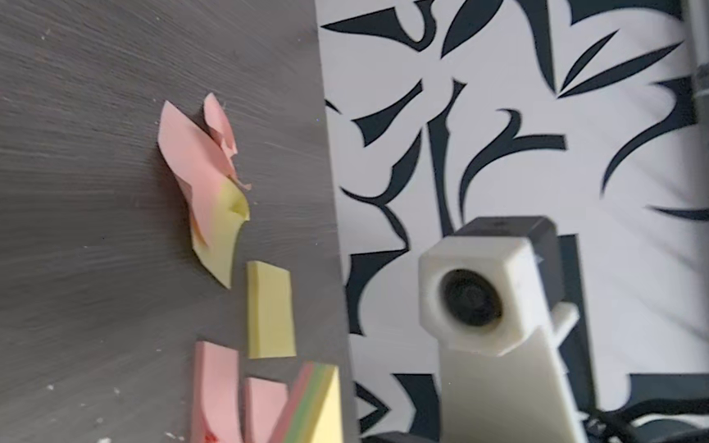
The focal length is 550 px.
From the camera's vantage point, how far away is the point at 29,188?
0.23m

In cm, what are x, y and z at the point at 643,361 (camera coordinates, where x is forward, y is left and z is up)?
(77.9, -34.4, -16.2)

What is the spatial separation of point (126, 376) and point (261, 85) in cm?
33.5

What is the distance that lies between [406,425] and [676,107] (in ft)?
1.70

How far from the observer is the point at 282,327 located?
1.691 ft

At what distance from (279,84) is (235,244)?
0.723 ft

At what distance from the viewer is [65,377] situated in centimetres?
24.3

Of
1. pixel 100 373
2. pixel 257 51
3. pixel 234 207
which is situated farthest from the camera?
pixel 257 51

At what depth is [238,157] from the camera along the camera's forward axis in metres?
0.48

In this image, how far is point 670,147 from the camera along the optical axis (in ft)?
2.55

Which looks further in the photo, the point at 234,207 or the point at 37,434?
the point at 234,207

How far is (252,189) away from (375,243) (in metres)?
0.38

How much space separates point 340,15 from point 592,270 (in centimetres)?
48.6

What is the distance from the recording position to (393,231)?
848mm

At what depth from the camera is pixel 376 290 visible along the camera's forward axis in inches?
33.58

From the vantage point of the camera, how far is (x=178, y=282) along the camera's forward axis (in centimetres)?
35.4

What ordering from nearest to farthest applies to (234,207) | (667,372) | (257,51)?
1. (234,207)
2. (257,51)
3. (667,372)

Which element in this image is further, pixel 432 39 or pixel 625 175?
pixel 432 39

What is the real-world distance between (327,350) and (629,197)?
420mm

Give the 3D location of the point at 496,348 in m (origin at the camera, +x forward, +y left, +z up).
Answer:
(0.183, -0.041, -0.036)

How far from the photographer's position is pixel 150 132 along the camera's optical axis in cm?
33.8

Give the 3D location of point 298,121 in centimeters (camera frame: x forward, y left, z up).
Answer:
(65.9, 7.0, 11.2)
